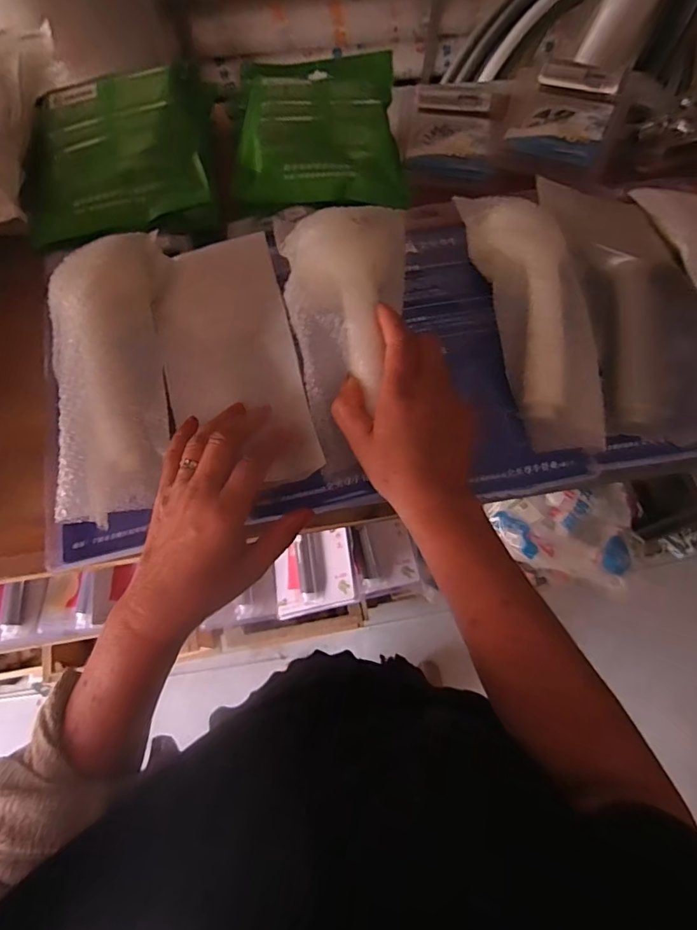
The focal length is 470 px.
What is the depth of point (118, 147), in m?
0.473
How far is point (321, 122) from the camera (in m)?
0.507
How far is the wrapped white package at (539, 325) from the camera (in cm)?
40.1
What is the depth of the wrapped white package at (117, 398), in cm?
36.5
